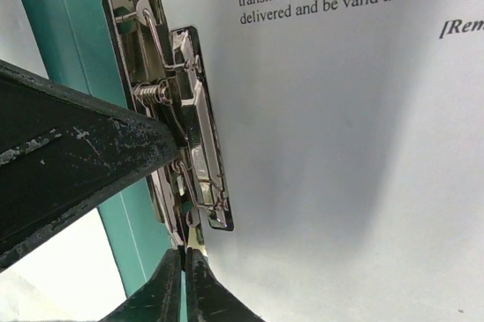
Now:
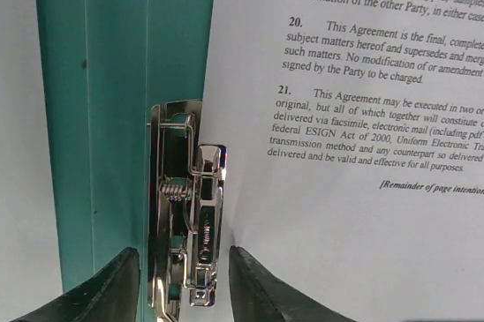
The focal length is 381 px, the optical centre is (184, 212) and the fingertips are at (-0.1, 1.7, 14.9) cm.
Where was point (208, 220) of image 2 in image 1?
[194, 123]
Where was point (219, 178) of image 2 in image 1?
[196, 70]
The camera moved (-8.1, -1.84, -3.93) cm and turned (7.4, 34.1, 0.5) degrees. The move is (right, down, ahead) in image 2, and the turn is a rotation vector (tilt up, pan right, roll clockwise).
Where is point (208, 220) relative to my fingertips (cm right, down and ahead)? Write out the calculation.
In image 1: (194, 123)
Lens distortion: small
Corrected for the turn = (194, 123) rotated by (-7.4, -34.1, -0.5) degrees = (-58, 165)
Shift in x = -58 - 208 = -266 px
Pixels from centre = -58 - 184 = -242 px
Depth = (focal length × move right - pixels from centre × move ahead) / shift = (381 × (-8.1) - (-242) × (-3.93)) / (-266) = (-3086.1 - 951.06) / (-266) = -4037.16 / (-266) = 15.2 cm
Right of the camera = (x - centre x) × depth / focal length = (208 - 184) × 15.2 / 381 = 1.0 cm
Down from the camera = (y - centre y) × depth / focal length = (220 - 212) × 15.2 / 381 = 0.3 cm
Offset = (right, down, depth) - fingertips = (1.0, 0.3, 15.2) - (-0.1, 1.7, 14.9) = (1.1, -1.4, 0.3) cm
Would closing now pinch that exact spot? maybe
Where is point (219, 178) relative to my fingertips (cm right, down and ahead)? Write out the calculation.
In image 1: (196, 70)
Lens distortion: small
Corrected for the turn = (196, 70) rotated by (-7.4, -34.1, -0.5) degrees = (-53, 106)
Shift in x = -53 - 219 = -272 px
Pixels from centre = -53 - 184 = -237 px
Depth = (focal length × move right - pixels from centre × move ahead) / shift = (381 × (-8.1) - (-237) × (-3.93)) / (-272) = (-3086.1 - 931.41) / (-272) = -4017.51 / (-272) = 14.8 cm
Right of the camera = (x - centre x) × depth / focal length = (219 - 184) × 14.8 / 381 = 1.4 cm
Down from the camera = (y - centre y) × depth / focal length = (178 - 212) × 14.8 / 381 = -1.3 cm
Offset = (right, down, depth) - fingertips = (1.4, -1.3, 14.8) - (-0.1, 1.7, 14.9) = (1.5, -3.0, -0.1) cm
Would closing now pinch that exact spot? no
